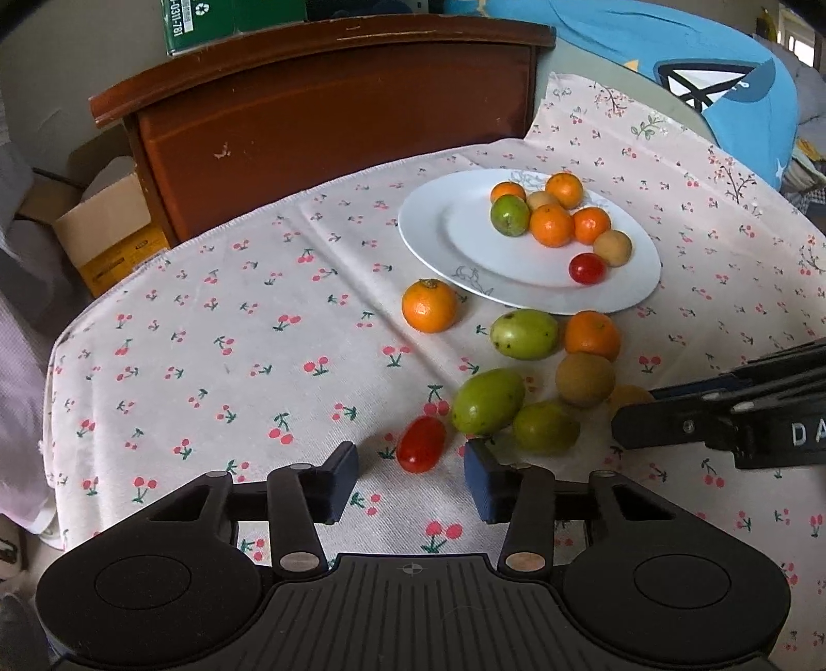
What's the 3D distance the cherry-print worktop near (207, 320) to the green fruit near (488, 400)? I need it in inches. about 7.5 in
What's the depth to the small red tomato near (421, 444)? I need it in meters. about 0.158 m
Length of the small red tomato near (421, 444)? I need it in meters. about 0.027 m
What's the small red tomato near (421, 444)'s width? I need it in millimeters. about 19 mm
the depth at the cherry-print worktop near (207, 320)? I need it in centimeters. about 23.2 cm
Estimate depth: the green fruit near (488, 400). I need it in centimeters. about 16.3 cm
